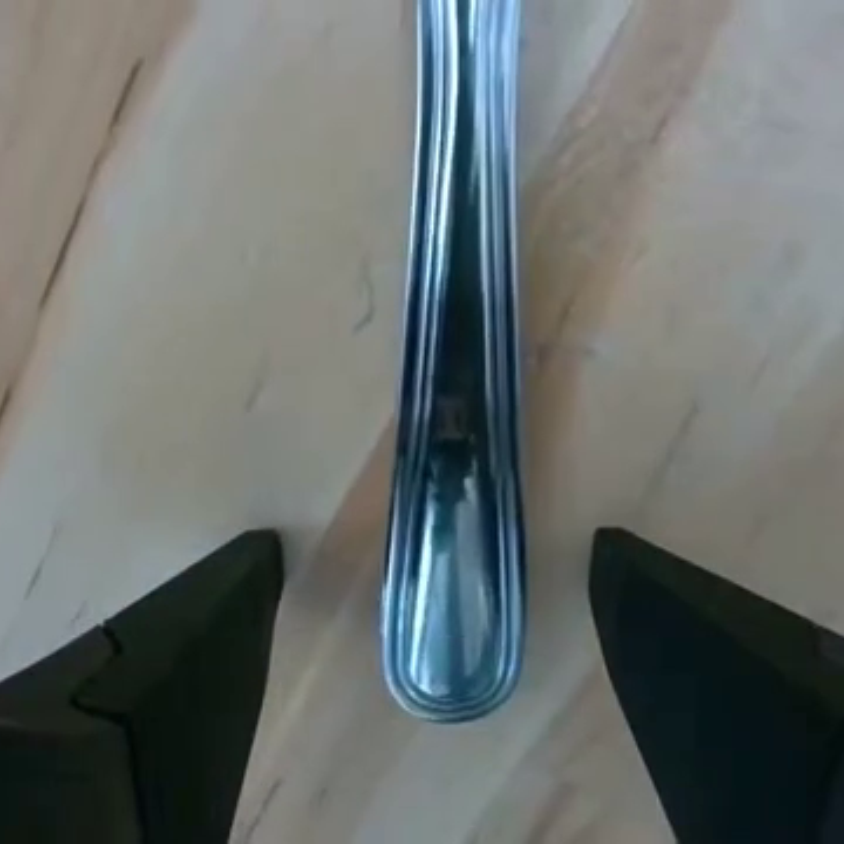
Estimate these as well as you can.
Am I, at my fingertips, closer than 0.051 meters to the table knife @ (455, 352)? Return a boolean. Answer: True
